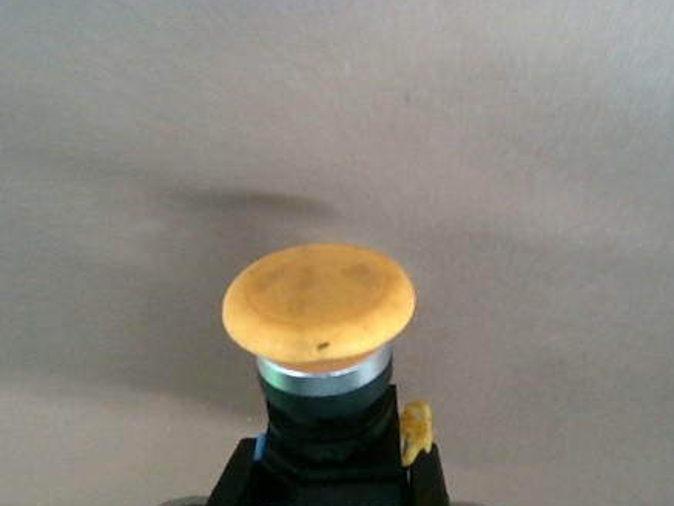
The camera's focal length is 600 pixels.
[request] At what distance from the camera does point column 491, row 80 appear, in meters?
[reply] Roughly 0.156 m
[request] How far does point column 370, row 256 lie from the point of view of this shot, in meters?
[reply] Roughly 0.143 m
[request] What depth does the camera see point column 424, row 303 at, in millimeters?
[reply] Roughly 183 mm
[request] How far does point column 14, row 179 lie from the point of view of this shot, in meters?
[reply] Roughly 0.179 m
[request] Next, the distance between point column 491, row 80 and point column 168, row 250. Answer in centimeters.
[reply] Roughly 10.5 cm
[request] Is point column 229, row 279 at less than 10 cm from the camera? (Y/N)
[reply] N
